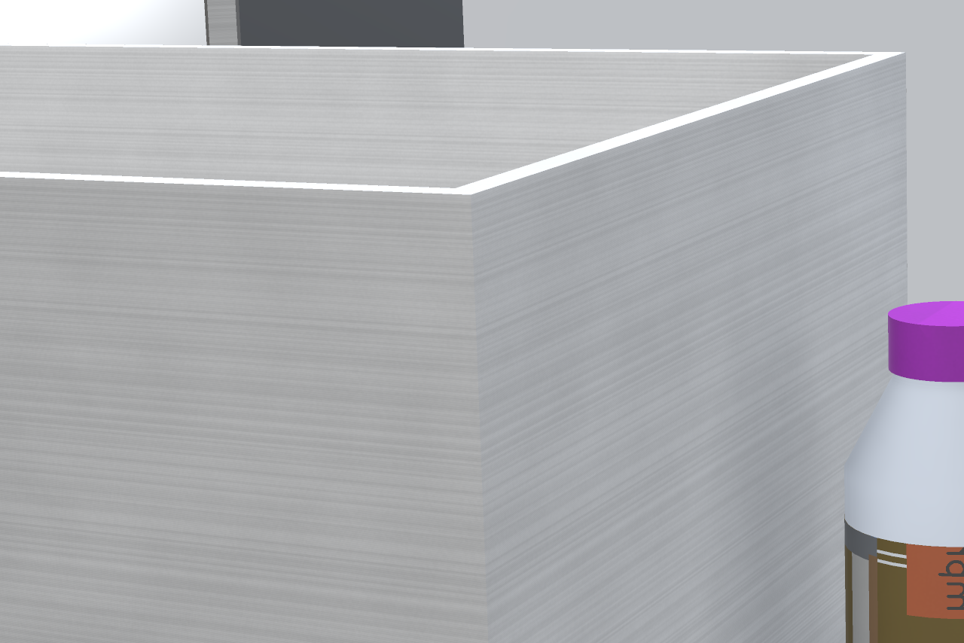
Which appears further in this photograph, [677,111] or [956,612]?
[677,111]

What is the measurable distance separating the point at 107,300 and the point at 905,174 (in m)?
0.272

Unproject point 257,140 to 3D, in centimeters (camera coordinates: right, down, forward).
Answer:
(-6.9, -5.6, 81.0)

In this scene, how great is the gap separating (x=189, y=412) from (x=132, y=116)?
0.314 meters

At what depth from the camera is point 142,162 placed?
0.830 meters

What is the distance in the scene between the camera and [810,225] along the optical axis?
0.658m

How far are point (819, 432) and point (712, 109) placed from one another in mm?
106

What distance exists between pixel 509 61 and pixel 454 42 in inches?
53.63

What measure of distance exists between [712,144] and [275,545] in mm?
144

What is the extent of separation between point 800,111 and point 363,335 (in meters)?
0.180

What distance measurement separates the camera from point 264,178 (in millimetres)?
811

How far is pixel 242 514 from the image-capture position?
52.9 cm

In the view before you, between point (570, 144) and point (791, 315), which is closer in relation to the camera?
point (791, 315)

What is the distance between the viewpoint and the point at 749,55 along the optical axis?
0.731 metres

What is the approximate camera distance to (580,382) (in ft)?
1.771

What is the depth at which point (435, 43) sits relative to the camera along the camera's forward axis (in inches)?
83.36

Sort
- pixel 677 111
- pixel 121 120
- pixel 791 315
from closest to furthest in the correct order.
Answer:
pixel 791 315
pixel 677 111
pixel 121 120

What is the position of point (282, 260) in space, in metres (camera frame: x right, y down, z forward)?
(-0.039, -0.012, 0.513)

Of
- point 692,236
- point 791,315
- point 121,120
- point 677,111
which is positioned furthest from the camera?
point 121,120

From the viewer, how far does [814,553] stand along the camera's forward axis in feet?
2.211

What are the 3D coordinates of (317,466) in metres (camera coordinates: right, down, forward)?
(-0.032, 0.029, 0.518)

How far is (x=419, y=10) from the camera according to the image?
83.10 inches
